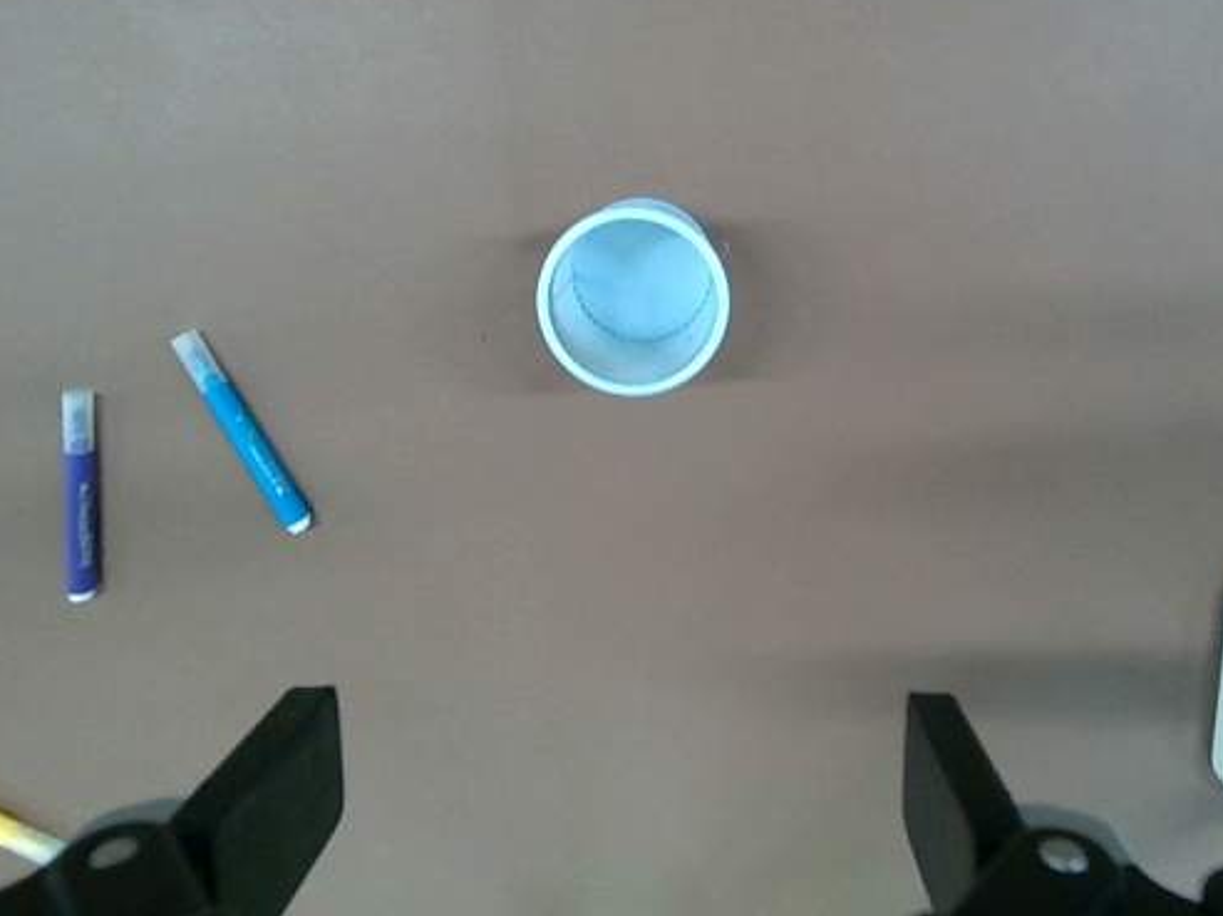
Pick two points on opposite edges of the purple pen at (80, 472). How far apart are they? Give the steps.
Physical size ≈ 13.0 cm
Opposite edges: (79, 390), (84, 599)
Size in the image = √((84 − 79)² + (599 − 390)²) = 209 px
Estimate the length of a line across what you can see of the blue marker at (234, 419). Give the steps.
Physical size ≈ 13.3 cm
Opposite edges: (182, 334), (303, 530)
Size in the image = √((303 − 182)² + (530 − 334)²) = 230 px
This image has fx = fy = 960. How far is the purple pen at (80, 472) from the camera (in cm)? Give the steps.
Distance from the camera = focal length × physical size / size in the image = 960 × 13.0 / 209 = 59.7 cm
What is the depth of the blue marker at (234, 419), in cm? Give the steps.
Distance from the camera = focal length × physical size / size in the image = 960 × 13.3 / 230 = 55.5 cm
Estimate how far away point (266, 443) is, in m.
0.565
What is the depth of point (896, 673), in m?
0.605
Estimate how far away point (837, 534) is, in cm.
58.2
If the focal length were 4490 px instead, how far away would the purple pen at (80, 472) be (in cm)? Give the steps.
Distance from the camera = focal length × physical size / size in the image = 4490 × 13.0 / 209 = 279.3 cm
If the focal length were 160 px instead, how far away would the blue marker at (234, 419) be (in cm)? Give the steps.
Distance from the camera = focal length × physical size / size in the image = 160 × 13.3 / 230 = 9.3 cm
